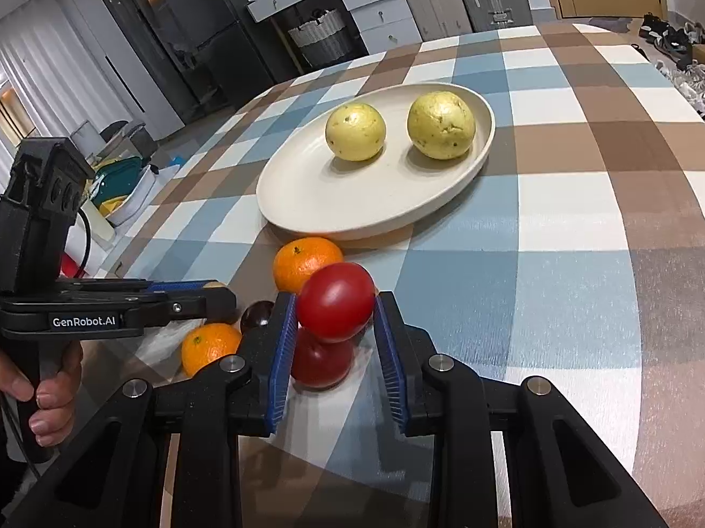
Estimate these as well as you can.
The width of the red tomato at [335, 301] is 1.0 inches.
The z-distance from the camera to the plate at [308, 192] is 10.9 inches.
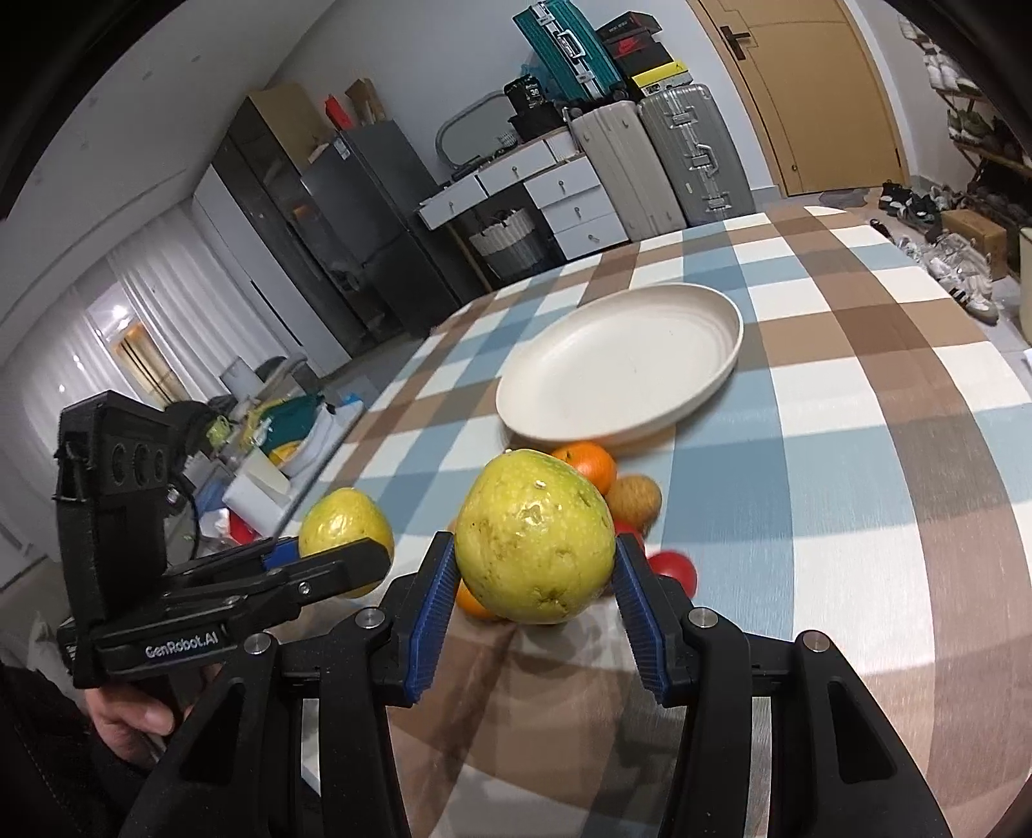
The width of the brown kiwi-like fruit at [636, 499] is 1.0 inches.
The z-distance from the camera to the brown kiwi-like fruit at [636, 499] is 7.1 inches.
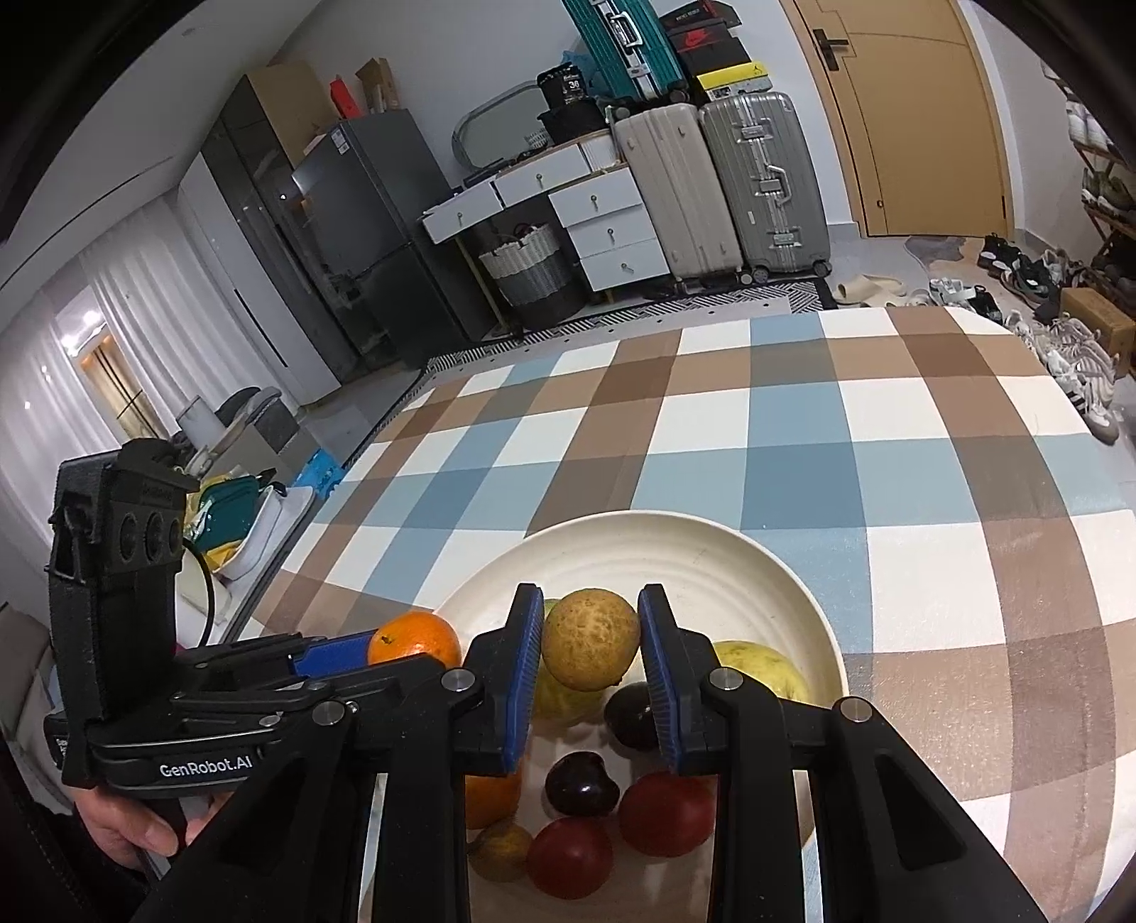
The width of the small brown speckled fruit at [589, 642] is 1.0 inches.
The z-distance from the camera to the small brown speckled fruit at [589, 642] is 4.1 inches.
